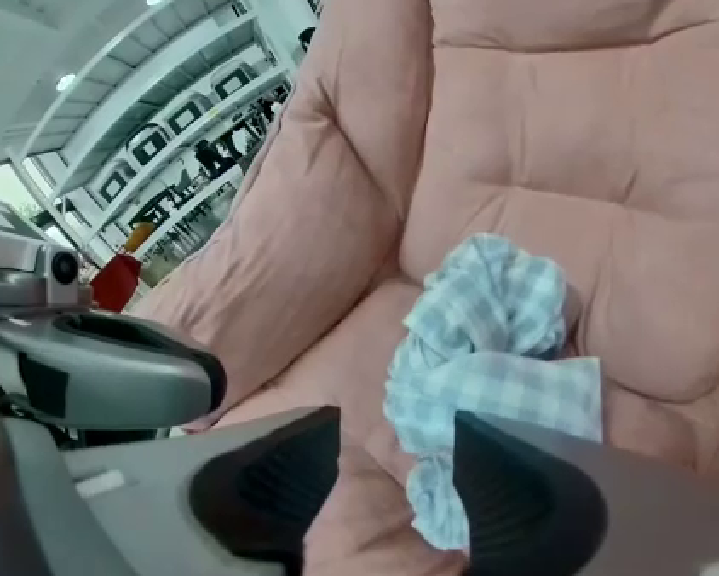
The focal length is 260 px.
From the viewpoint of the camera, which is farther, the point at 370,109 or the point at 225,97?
the point at 225,97

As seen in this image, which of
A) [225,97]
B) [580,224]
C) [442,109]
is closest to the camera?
[580,224]

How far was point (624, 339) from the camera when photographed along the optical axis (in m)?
0.134

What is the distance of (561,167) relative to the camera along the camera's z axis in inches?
6.97

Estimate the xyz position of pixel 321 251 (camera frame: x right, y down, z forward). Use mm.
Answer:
(-43, -41, 289)

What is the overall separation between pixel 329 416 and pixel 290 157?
293 millimetres

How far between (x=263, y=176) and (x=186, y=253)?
2551mm

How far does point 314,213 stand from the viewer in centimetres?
28.3

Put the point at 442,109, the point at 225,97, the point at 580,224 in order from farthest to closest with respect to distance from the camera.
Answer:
1. the point at 225,97
2. the point at 442,109
3. the point at 580,224

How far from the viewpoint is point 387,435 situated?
23.8 centimetres

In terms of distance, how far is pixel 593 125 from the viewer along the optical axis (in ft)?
0.460

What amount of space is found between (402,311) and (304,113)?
0.272 metres

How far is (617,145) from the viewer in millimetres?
128

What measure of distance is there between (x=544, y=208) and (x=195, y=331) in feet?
1.223

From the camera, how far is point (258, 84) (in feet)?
4.796

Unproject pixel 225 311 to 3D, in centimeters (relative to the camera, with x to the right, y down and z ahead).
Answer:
(-14.1, 2.4, 26.2)

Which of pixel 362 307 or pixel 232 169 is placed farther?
pixel 232 169

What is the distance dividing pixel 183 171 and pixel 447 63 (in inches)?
102.86

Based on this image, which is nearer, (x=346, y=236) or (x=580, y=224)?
(x=580, y=224)

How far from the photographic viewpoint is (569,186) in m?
0.178

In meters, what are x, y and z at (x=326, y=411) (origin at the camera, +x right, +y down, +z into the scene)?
(-0.013, 0.047, 0.094)

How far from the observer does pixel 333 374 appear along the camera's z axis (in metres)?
0.285

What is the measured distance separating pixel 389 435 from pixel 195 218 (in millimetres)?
2872
